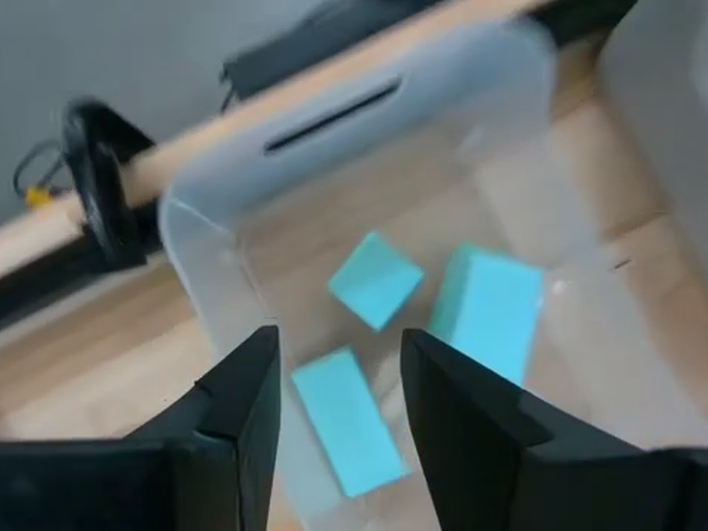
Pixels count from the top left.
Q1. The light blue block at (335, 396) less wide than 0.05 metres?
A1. yes

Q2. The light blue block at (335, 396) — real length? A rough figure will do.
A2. around 0.06 metres

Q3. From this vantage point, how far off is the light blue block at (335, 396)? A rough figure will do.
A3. around 0.21 metres

